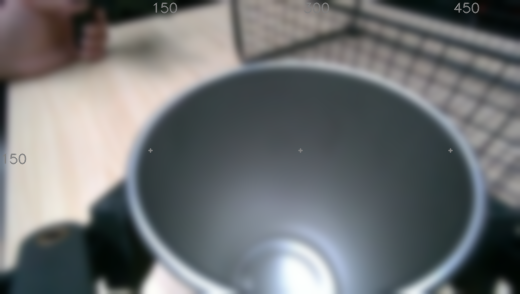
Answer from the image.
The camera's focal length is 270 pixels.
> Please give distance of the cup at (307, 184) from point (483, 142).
19.7 centimetres
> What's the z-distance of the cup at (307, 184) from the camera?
11.8 centimetres
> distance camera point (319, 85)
8.6 centimetres
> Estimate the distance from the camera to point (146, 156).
6.2 centimetres
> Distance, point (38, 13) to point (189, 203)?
35.1 centimetres
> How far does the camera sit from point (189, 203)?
8.3 centimetres
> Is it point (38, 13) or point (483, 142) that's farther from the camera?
point (38, 13)
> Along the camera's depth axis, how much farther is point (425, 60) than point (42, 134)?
8.3 centimetres
